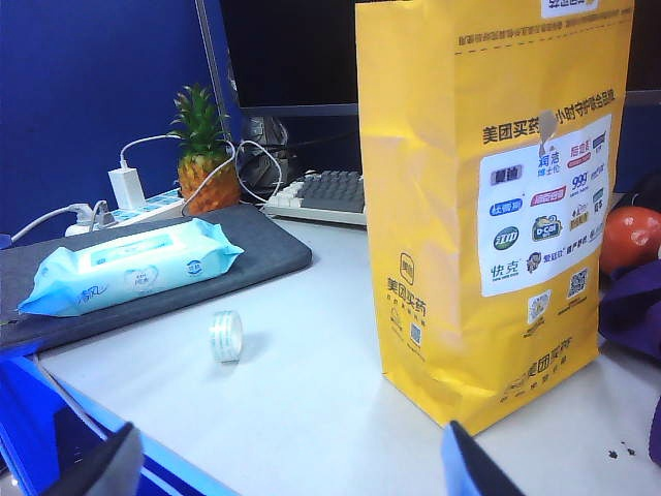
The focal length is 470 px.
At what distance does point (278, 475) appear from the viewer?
317 mm

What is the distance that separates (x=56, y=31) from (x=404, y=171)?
2.392 feet

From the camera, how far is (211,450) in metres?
0.345

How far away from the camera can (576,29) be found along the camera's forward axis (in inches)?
9.50

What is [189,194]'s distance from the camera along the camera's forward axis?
0.808 m

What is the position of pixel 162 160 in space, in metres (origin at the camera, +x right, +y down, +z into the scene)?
(-0.339, -0.168, 0.921)

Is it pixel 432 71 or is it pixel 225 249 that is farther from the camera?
pixel 225 249

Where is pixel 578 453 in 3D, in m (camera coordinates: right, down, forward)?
(0.156, 0.133, 0.303)

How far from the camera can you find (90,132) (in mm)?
811

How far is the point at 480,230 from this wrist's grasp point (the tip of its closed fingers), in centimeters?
19.6

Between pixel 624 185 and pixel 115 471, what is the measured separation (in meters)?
0.714

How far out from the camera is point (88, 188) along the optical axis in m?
0.823

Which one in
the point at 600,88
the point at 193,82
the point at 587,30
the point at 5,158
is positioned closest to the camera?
the point at 587,30

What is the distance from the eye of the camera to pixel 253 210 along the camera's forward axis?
79.0cm

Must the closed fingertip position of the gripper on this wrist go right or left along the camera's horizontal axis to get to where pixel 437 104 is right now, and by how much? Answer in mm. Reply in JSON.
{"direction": "right", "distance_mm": 60}

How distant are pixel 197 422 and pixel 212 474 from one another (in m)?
0.058

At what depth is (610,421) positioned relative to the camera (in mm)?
323

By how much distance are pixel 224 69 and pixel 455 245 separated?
0.826 m

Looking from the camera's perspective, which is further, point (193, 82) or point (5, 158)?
point (193, 82)

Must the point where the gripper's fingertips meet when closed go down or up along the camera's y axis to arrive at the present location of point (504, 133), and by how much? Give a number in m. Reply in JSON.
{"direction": "up", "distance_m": 0.095}

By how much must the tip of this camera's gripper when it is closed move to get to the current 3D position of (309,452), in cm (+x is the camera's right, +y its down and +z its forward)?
(-1.0, 10.7, 23.6)

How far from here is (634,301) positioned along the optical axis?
1.221ft

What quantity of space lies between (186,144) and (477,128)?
65.5cm

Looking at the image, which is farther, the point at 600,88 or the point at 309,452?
the point at 309,452

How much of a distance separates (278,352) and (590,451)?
264 millimetres

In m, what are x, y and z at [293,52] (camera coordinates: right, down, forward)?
(-0.062, -0.285, 0.692)

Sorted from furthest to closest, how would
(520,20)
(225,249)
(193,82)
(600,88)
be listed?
(193,82) > (225,249) > (600,88) > (520,20)
